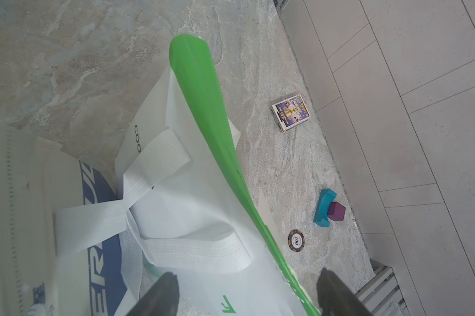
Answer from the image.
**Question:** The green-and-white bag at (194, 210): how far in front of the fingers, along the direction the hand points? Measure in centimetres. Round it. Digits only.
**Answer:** 6

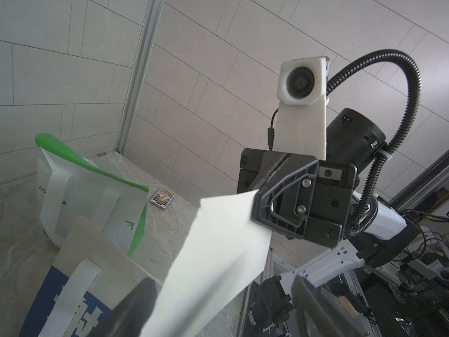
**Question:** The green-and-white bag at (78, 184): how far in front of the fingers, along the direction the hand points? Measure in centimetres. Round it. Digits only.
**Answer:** 23

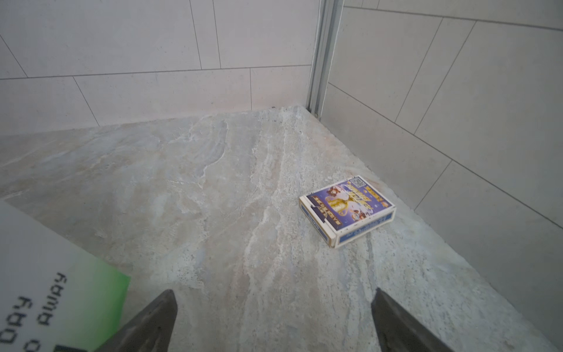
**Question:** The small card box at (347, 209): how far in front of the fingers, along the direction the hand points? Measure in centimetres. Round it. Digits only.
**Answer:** 12

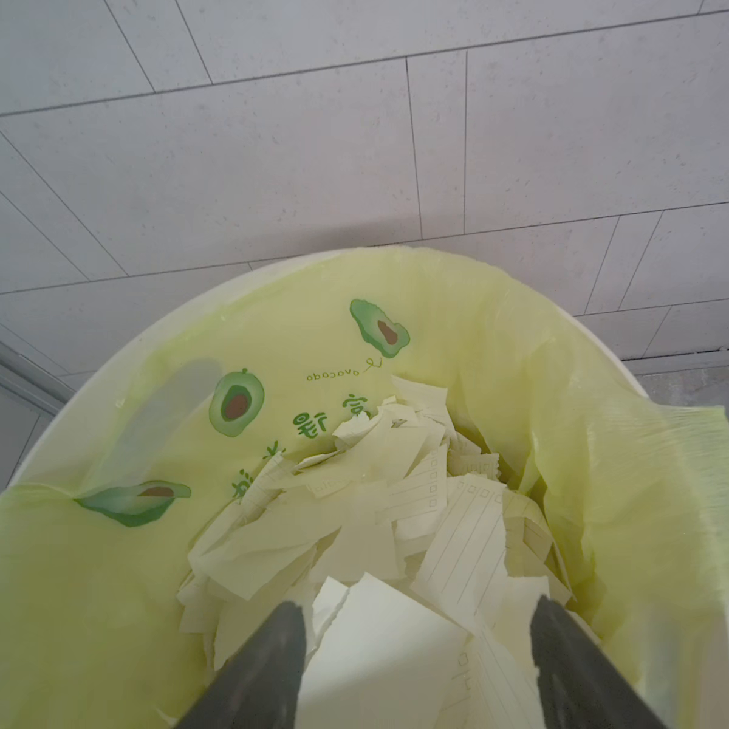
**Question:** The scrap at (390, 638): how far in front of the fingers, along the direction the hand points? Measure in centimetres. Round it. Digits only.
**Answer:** 5

